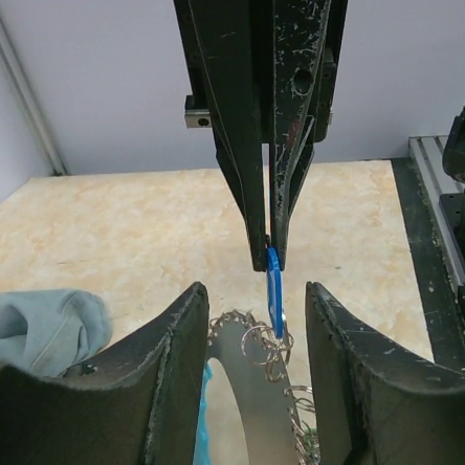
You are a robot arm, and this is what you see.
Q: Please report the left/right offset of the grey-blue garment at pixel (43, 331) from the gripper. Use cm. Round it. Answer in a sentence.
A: The sideways correction needed to align the end effector with the grey-blue garment at pixel (43, 331) is 20 cm to the left.
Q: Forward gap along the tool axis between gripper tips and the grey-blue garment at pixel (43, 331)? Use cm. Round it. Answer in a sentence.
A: Measured along the approach axis, the fingertips are short of the grey-blue garment at pixel (43, 331) by 9 cm.
